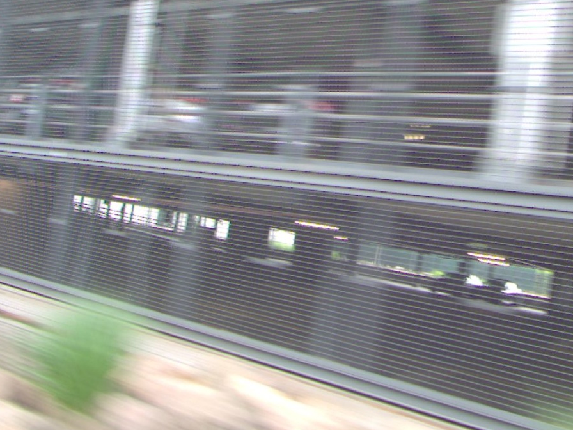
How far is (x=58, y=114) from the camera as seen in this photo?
9398 millimetres

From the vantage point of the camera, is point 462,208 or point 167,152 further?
point 167,152

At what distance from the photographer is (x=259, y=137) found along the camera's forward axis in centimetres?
717

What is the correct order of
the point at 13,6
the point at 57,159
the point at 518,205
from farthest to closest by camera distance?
1. the point at 13,6
2. the point at 57,159
3. the point at 518,205

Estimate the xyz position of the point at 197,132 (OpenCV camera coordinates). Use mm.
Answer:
(-1036, -960, 7990)

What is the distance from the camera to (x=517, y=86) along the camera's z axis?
17.0 feet

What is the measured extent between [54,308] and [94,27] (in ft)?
12.0

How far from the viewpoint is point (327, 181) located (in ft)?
20.7

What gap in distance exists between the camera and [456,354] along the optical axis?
486 inches

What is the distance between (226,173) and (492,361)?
7376 mm

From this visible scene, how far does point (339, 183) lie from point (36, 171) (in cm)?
539

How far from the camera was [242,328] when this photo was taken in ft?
39.6

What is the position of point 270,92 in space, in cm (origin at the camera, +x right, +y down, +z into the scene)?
(-18, -153, 840)

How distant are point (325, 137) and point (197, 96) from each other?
6.62ft

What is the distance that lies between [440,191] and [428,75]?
122cm

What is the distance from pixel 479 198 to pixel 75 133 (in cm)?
601

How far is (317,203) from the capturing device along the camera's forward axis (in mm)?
7024

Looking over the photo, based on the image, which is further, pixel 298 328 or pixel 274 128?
pixel 298 328

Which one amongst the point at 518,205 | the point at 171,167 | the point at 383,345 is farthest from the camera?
the point at 383,345

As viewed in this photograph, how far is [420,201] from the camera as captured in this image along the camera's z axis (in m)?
5.59

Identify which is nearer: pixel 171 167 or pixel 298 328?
pixel 171 167

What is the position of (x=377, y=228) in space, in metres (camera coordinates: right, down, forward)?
(0.87, 0.12, 5.95)

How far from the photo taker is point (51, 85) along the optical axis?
9574mm
